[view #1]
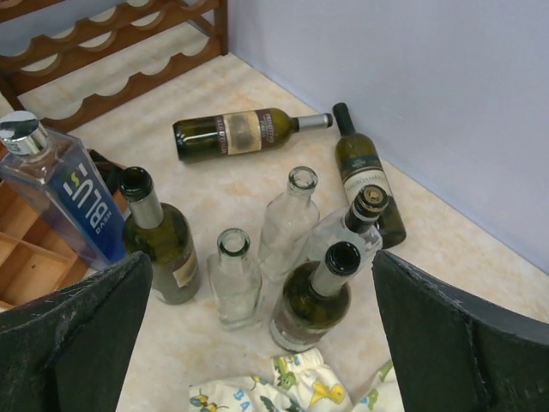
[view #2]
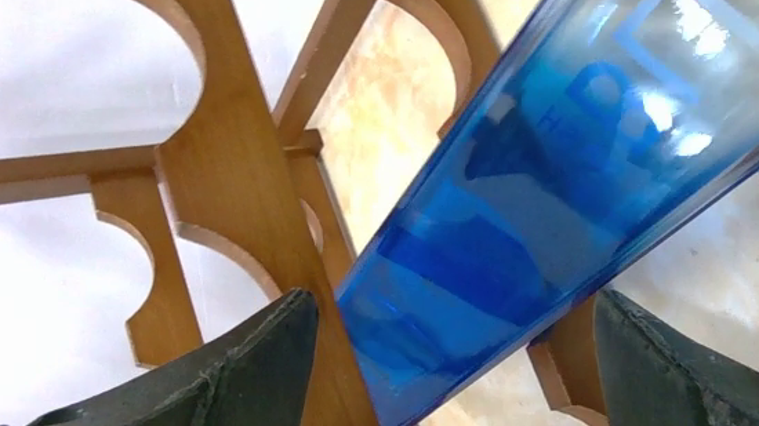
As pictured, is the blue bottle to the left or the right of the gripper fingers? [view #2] right
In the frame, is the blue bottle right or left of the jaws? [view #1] left
